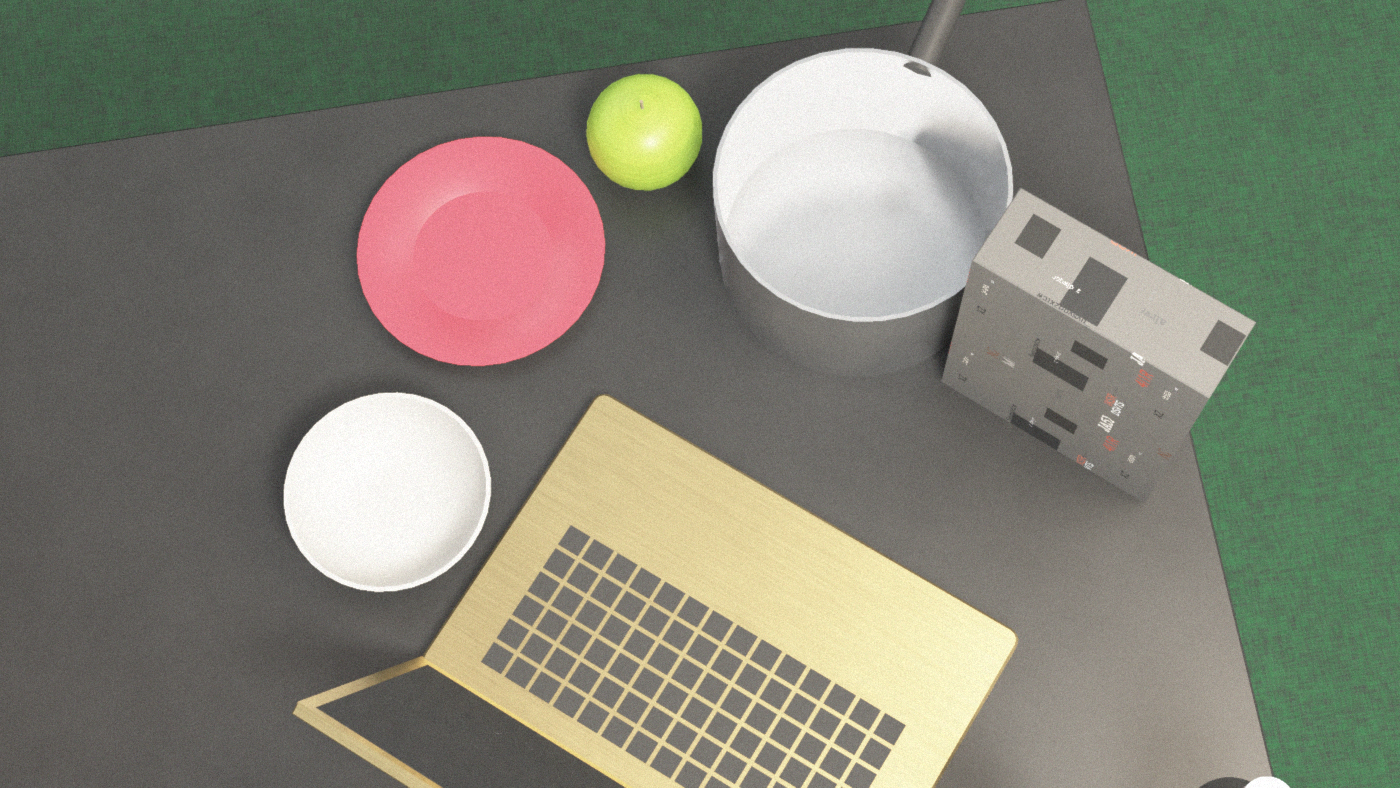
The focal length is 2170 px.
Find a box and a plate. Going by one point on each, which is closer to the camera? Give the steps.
Box: at (1088, 344), depth ≈ 132.0 cm
Plate: at (480, 251), depth ≈ 155.9 cm
Comparison: 132.0 < 155.9
Answer: box
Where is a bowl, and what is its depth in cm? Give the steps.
Pixel: (387, 492)
Edge pixels: (284, 492), (489, 492)
Span in the image = 489 − 284 = 205 px
Real span ≈ 13.8 cm
Distance = focal length × real span / span in the image = 2170 × 13.8 / 205 = 146.1 cm
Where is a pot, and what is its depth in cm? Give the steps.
Pixel: (858, 203)
Edge pixels: (820, 53), (907, 366)
Span in the image = √((907 − 820)² + (366 − 53)²) = 325 px
Real span ≈ 22.3 cm
Distance = focal length × real span / span in the image = 2170 × 22.3 / 325 = 148.9 cm
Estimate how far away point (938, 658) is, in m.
1.446
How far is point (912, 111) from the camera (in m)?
1.541
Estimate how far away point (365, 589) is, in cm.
143.5
